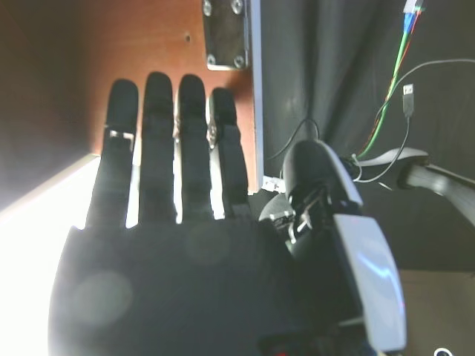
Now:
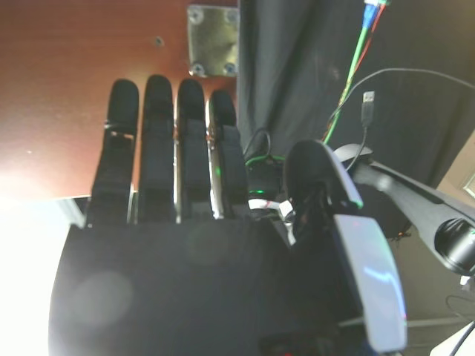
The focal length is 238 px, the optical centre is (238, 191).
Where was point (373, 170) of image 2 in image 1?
[429, 171]
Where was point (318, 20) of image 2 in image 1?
[373, 40]
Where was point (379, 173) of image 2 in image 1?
[435, 174]
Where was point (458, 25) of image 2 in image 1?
out of view
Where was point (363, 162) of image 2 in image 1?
[417, 163]
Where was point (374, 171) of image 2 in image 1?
[430, 173]
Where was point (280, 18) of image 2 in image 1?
[336, 40]
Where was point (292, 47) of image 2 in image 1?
[348, 65]
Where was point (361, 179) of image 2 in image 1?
[417, 181]
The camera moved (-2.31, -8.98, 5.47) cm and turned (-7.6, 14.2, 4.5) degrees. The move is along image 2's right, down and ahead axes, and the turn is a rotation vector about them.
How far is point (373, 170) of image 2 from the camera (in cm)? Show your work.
Match in image 1: (429, 171)
Lens distortion: too large to triangulate
Depth: about 49.4 cm
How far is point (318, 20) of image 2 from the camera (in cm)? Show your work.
Match in image 1: (373, 40)
Lens distortion: too large to triangulate
Depth: about 57.8 cm
